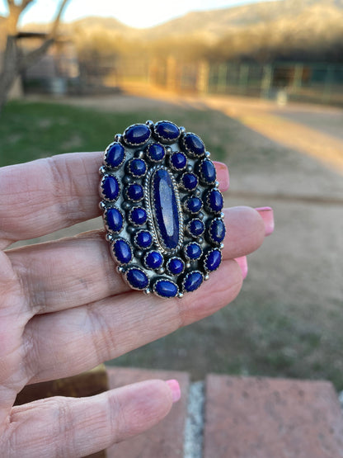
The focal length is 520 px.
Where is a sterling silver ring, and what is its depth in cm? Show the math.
Pixel: (162, 208)
Edge pixels: (148, 120), (176, 295)
Size in pixels = √((176 − 148)² + (295 − 120)²) = 177 px
Real size ≈ 5.4 cm
Depth = focal length × real size ÷ size in pixels = 520 × 5.4 ÷ 177 = 15.9 cm
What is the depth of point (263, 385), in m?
0.202
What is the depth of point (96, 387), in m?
0.180
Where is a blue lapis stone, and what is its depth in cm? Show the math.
Pixel: (166, 209)
Edge pixels: (160, 168), (171, 249)
Size in pixels = √((171 − 160)² + (249 − 168)²) = 82 px
Real size ≈ 2.5 cm
Depth = focal length × real size ÷ size in pixels = 520 × 2.5 ÷ 82 = 15.9 cm
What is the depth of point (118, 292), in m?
0.161
